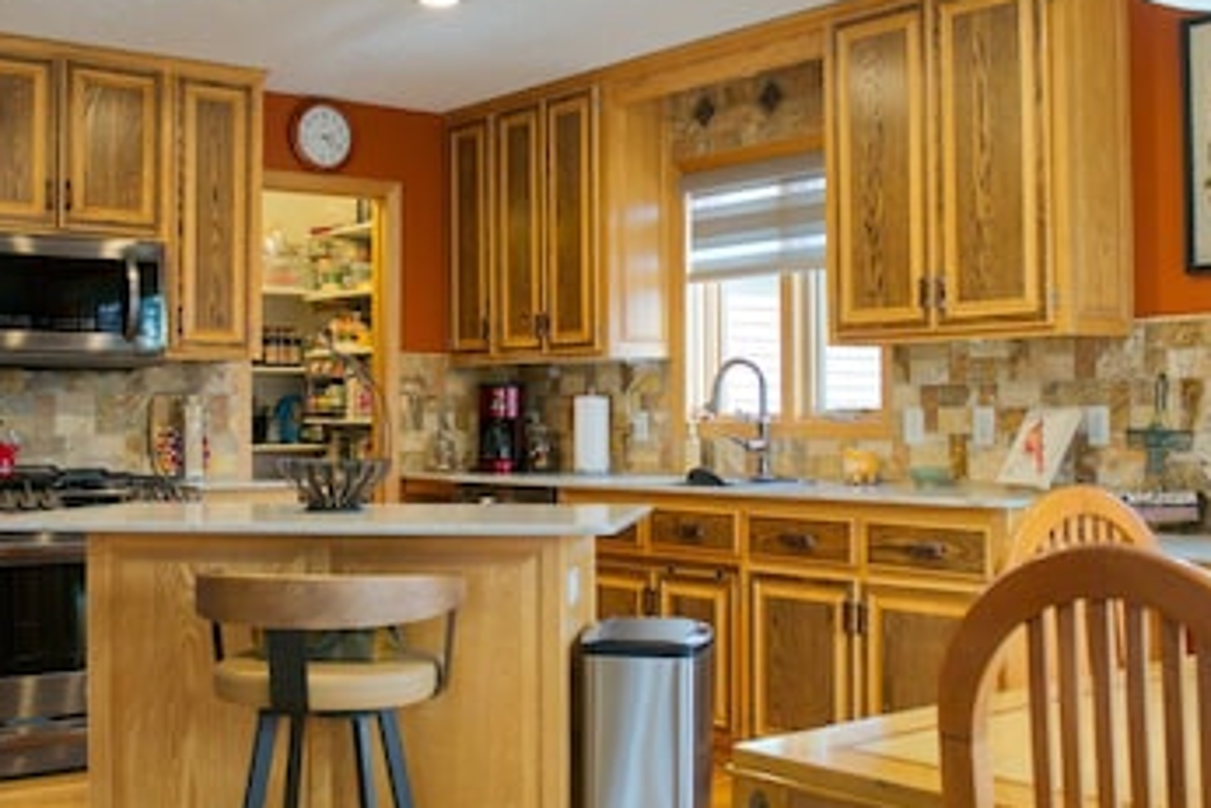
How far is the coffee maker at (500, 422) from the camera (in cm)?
639.5
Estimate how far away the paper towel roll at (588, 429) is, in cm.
609.0
